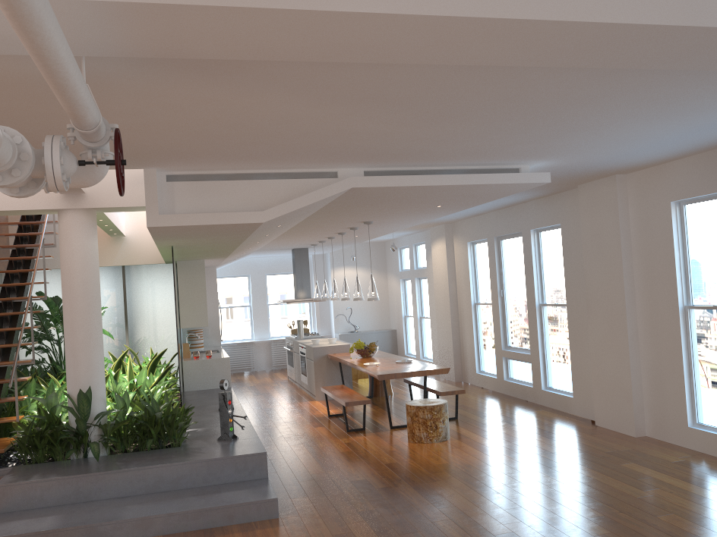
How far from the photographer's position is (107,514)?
4973 mm

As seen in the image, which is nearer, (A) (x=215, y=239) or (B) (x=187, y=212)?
(B) (x=187, y=212)

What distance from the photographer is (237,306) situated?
15125mm

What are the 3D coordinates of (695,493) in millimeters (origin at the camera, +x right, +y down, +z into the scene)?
(2535, 1695, 5076)

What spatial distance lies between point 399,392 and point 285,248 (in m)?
3.55

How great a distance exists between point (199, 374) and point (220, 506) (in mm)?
4950

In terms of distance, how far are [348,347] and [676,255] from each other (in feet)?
17.8

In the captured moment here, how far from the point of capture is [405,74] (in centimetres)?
320

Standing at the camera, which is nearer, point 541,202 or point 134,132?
point 134,132

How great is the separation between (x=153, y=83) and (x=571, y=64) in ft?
6.15

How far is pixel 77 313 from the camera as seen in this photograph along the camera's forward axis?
596 cm

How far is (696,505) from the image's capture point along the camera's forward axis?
482 cm

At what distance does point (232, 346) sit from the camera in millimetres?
14914

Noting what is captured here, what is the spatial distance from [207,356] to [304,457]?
3561mm

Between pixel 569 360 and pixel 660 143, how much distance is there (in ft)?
12.0

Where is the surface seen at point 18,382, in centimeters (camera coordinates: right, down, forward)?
(-404, 136, 800)

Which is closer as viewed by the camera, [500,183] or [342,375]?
[500,183]

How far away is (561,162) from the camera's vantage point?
601 cm

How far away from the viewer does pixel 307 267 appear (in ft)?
41.8

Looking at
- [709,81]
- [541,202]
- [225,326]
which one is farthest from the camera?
[225,326]

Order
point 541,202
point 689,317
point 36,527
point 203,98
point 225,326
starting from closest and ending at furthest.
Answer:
point 203,98, point 36,527, point 689,317, point 541,202, point 225,326

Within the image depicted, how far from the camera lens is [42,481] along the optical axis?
5.26 meters

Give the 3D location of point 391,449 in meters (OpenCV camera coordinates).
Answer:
(0.34, 1.89, 7.03)
